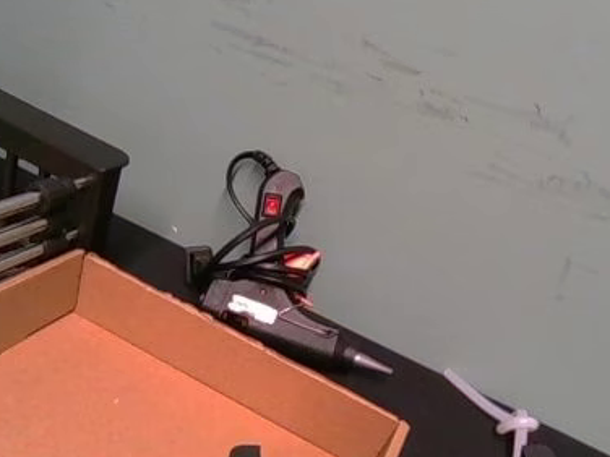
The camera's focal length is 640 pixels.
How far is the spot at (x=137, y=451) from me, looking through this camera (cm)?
30 centimetres
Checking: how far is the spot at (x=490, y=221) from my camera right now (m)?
0.38 metres
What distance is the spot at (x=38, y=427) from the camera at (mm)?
294 millimetres
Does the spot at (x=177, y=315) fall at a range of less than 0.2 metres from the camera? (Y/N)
N
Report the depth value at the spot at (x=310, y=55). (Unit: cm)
39 centimetres
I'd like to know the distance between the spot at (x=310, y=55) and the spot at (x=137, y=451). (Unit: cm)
24 centimetres
